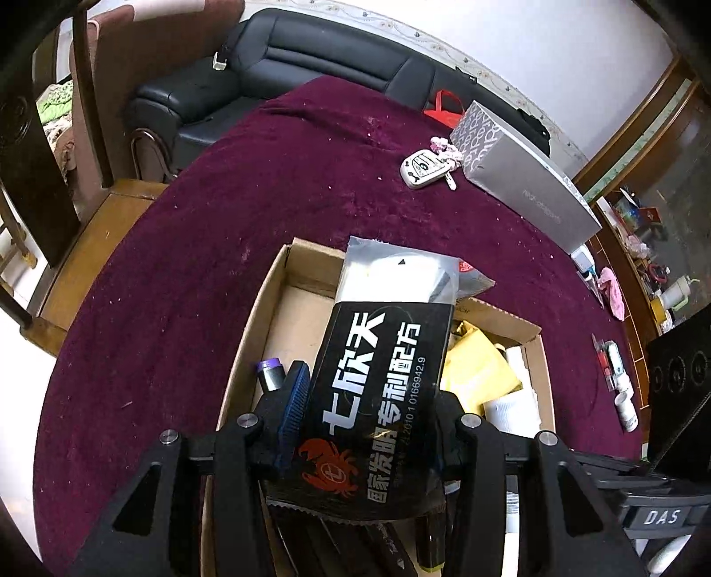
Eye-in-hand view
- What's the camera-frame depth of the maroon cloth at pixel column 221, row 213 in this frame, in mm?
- 154 mm
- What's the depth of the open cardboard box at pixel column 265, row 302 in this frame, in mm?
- 117 mm
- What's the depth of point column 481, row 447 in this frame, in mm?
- 60 mm
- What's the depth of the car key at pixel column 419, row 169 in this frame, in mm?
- 270 mm
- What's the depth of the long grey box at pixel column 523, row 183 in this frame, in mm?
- 319 mm
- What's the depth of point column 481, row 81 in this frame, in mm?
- 994 mm
